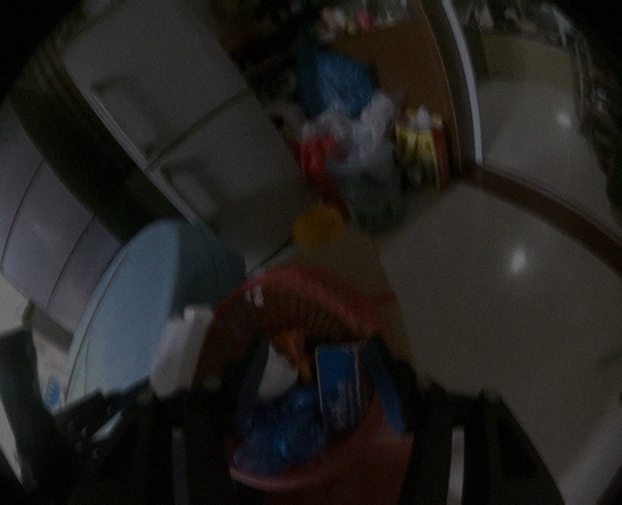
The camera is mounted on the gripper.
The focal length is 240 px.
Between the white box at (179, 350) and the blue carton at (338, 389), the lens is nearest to the white box.
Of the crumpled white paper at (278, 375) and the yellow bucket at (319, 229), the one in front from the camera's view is the crumpled white paper.
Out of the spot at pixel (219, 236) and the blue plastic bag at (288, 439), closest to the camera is the blue plastic bag at (288, 439).
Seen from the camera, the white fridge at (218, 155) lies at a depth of 776 millimetres.
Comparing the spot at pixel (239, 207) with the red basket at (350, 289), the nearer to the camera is the red basket at (350, 289).
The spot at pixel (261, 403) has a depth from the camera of 250 millimetres.
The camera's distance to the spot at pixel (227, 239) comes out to 985 millimetres.
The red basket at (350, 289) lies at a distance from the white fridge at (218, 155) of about 814 millimetres.
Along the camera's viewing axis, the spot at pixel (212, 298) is 327 millimetres out.
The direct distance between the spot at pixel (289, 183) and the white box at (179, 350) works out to 964 millimetres.
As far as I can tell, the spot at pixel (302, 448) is 185 millimetres from the camera.
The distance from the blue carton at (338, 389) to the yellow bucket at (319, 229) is 754 millimetres.
